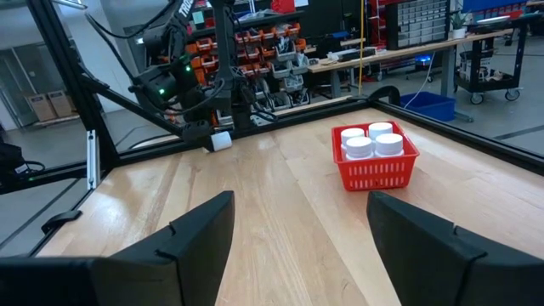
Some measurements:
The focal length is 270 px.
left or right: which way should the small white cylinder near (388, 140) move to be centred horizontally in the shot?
Left.

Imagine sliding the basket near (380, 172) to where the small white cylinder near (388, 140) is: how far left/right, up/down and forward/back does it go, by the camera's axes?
Right 0.4 in, then up 1.8 in, then back 0.1 in.

